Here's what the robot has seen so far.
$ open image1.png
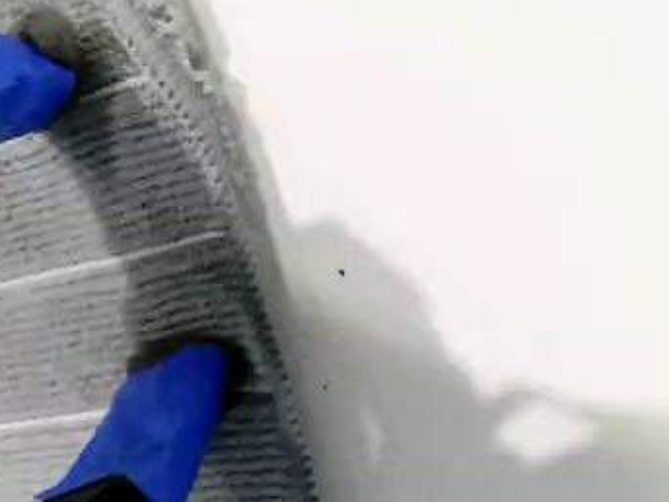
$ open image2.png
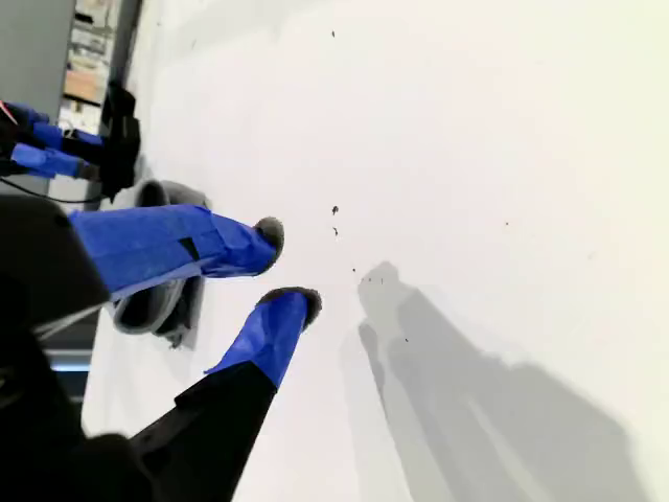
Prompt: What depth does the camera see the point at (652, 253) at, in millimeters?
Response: 96 millimeters

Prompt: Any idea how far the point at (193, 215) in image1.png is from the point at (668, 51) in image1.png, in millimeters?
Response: 75 millimeters

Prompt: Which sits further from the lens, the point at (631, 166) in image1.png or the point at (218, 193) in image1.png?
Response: the point at (218, 193) in image1.png

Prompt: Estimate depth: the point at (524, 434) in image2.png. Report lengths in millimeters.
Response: 111 millimeters

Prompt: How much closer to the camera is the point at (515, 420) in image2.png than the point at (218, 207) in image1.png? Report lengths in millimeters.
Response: 32 millimeters

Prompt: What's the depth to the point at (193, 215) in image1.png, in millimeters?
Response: 145 millimeters

